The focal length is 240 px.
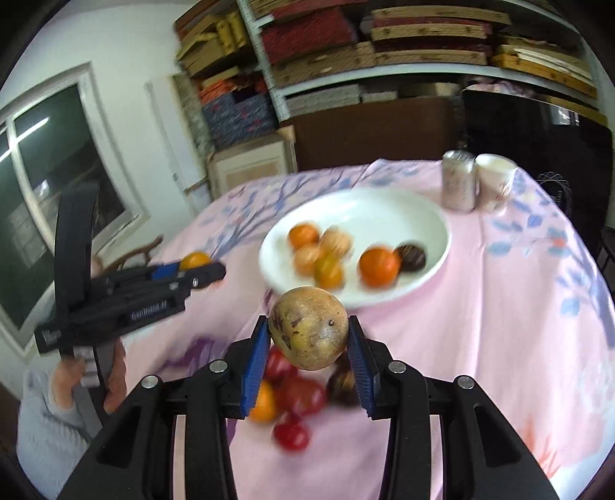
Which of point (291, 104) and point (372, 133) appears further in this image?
point (291, 104)

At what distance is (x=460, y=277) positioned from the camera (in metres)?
0.238

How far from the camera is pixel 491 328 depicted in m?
0.175

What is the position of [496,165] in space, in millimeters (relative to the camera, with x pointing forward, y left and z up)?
(268, -302, 157)

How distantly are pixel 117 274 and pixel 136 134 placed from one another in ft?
4.477

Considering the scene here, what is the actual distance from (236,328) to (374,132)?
106.5 cm

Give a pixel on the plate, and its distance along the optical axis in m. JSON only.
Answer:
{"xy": [431, 219], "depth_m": 0.299}

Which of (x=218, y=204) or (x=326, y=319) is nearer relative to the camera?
(x=326, y=319)

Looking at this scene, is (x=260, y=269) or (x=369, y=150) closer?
(x=260, y=269)

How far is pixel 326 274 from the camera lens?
0.842ft

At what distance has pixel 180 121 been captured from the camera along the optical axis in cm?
117.9

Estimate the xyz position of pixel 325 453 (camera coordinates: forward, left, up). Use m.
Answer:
(0.144, -0.013, -0.152)

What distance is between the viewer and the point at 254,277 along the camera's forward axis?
34.1cm

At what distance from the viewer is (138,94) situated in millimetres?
860

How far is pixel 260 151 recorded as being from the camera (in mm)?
1217

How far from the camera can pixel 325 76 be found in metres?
0.887

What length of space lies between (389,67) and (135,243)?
1.608 meters

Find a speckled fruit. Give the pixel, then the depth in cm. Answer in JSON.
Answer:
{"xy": [308, 329], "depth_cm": 10.9}

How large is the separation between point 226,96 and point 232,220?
3.996 feet
